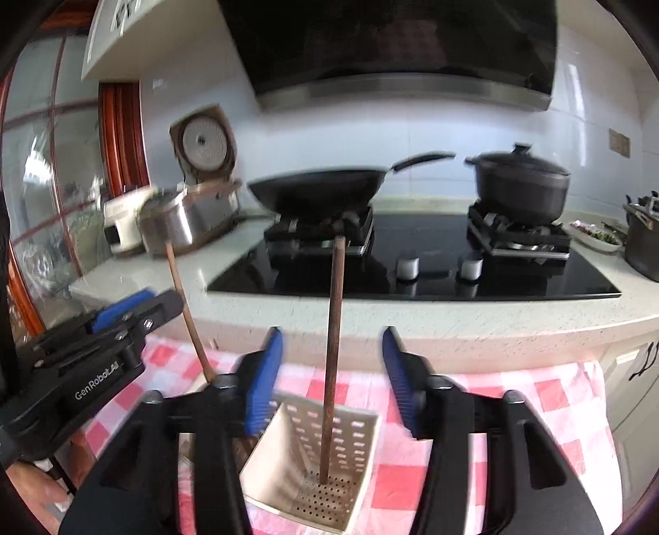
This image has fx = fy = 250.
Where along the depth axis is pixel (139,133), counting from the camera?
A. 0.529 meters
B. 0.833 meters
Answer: B
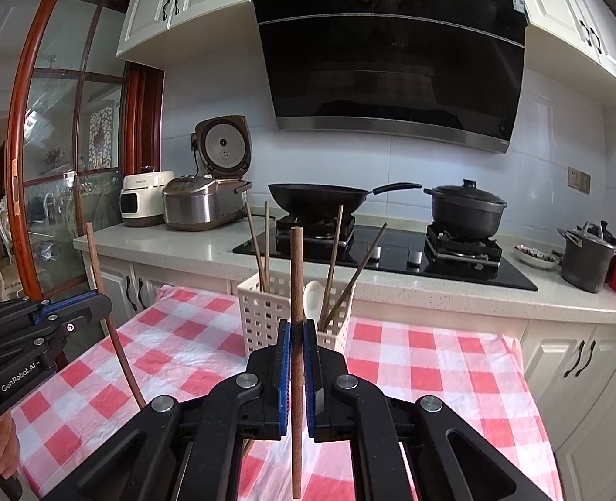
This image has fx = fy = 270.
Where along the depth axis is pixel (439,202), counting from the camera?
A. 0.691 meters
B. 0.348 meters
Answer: A
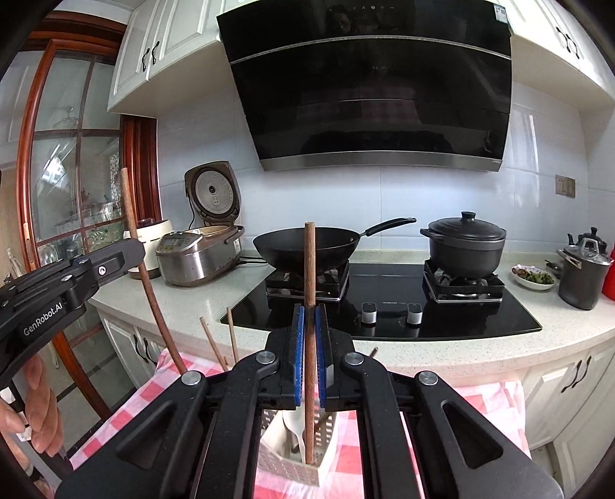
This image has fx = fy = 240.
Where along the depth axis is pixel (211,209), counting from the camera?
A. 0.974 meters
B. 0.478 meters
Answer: A
